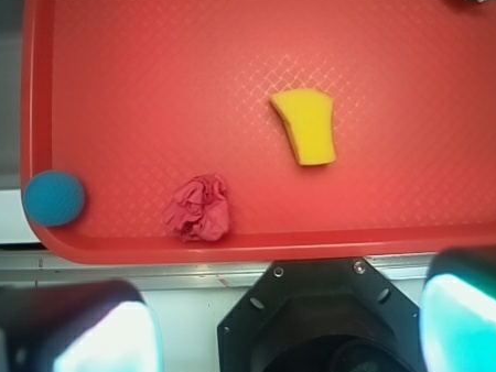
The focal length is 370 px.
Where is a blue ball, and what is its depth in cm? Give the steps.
Location: (52, 197)
Edge pixels: (22, 199), (84, 199)
Size in the image = 84 - 22 = 62 px
Real size: about 4.1 cm
Distance from the camera = focal length * real size / size in the image = 370 * 4.1 / 62 = 24.5 cm
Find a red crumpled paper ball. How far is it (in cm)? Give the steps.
Location: (196, 208)
Edge pixels: (196, 177), (196, 240)
Size in the image = 240 - 177 = 63 px
Real size: about 4.7 cm
Distance from the camera = focal length * real size / size in the image = 370 * 4.7 / 63 = 27.6 cm
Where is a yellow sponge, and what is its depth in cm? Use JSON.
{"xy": [304, 128], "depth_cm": 27.2}
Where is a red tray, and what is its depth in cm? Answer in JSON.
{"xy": [58, 69], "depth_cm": 28.4}
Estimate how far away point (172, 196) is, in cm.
28.2
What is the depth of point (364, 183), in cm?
28.6
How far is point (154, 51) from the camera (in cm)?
28.7
